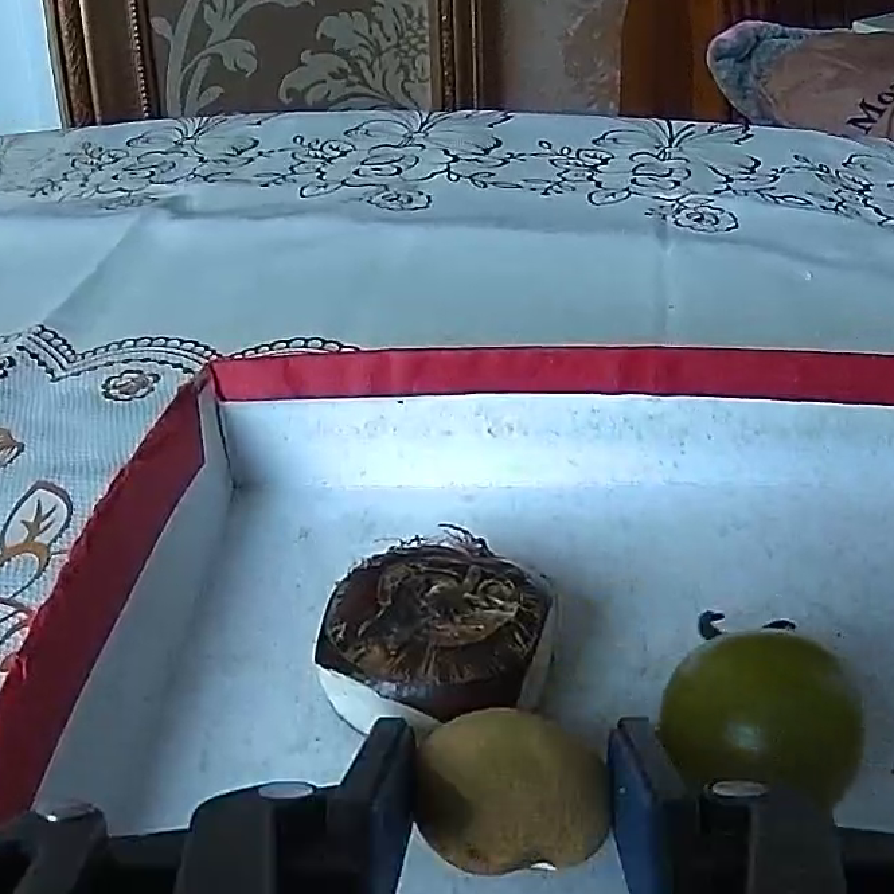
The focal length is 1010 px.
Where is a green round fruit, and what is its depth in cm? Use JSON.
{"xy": [770, 709], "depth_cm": 14.9}
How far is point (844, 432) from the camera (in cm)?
22.6
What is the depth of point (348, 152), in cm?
44.5
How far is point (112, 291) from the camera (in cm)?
33.2
